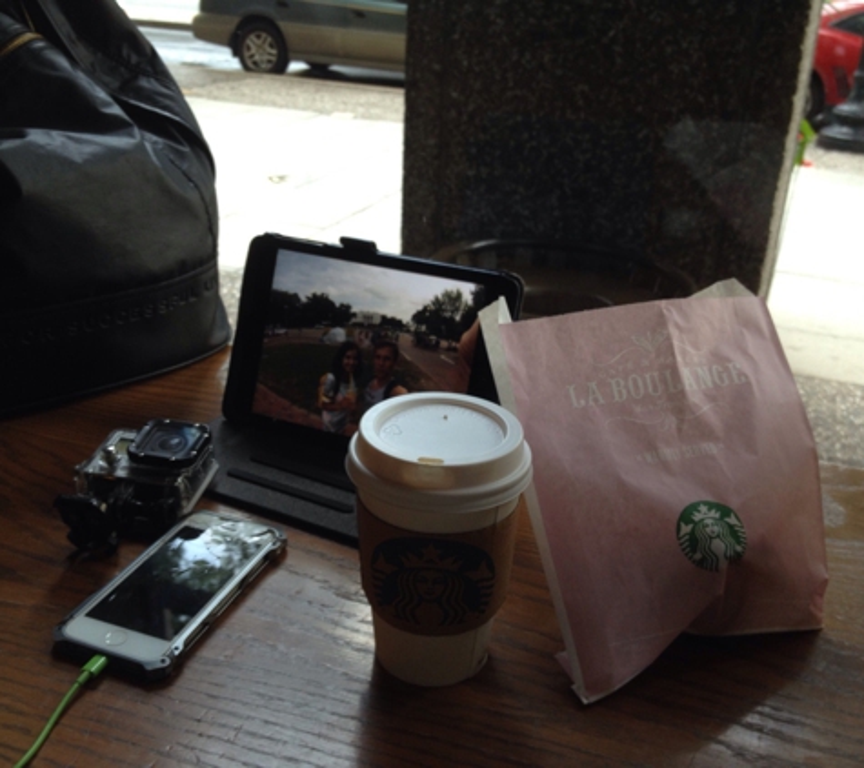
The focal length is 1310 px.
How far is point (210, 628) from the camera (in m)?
0.699
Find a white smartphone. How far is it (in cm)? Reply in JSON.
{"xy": [170, 594], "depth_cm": 70.8}
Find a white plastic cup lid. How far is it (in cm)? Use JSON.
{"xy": [439, 450], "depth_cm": 62.7}
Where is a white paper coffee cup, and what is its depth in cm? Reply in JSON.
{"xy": [437, 528], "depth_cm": 62.2}
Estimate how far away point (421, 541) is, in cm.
62.5
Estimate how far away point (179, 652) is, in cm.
67.1
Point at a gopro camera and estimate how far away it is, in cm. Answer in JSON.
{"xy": [139, 483], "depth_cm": 78.1}
